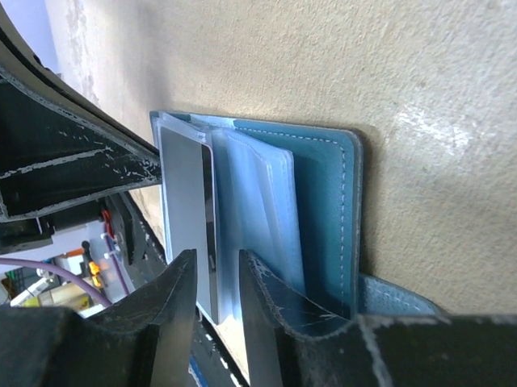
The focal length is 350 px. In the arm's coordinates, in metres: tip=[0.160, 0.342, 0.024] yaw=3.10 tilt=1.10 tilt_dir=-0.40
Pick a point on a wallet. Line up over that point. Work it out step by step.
Wallet: at (261, 189)
Going straight down, the gripper lands at: (229, 256)
Error right in the image ≈ 0.019 m
Error up in the image ≈ 0.041 m
Image right, in the arm's axes = (cos(yaw), sin(yaw)) = (cos(3.10), sin(3.10)) = (-0.999, 0.042)
Image up, in the arm's axes = (-sin(yaw), cos(yaw)) = (-0.042, -0.999)
Move = error right · image right + error up · image up = 0.019 · (-0.999, 0.042) + 0.041 · (-0.042, -0.999) = (-0.021, -0.040) m
Goal = tip + move = (0.160, 0.342) + (-0.021, -0.040) = (0.139, 0.302) m
Length of the move = √((-0.021)² + (-0.040)²) = 0.045 m
Lined up before moving (within 0.02 m)? 0.045 ≥ 0.02, so no
